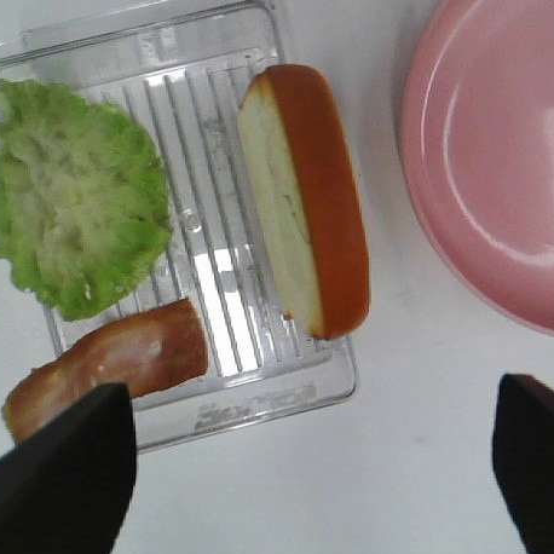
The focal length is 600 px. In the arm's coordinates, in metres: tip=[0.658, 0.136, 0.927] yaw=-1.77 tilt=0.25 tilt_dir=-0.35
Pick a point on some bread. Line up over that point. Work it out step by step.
Bread: at (301, 200)
Going straight down, the gripper lands at: (294, 312)
Error right in the image ≈ 0.001 m
Error up in the image ≈ 0.043 m
Image right, in the arm's axes = (cos(yaw), sin(yaw)) = (cos(-1.77), sin(-1.77)) = (-0.198, -0.980)
Image up, in the arm's axes = (-sin(yaw), cos(yaw)) = (0.980, -0.198)
Move = error right × image right + error up × image up = 0.001 × (-0.198, -0.980) + 0.043 × (0.980, -0.198) = (0.042, -0.009) m
New position = tip + move = (0.658, 0.136) + (0.042, -0.009) = (0.700, 0.127) m
Distance to move = √(0.042² + (-0.009)²) = 0.043 m
Lined up to begin with (within 0.02 m)? 0.043 ≥ 0.02, so no
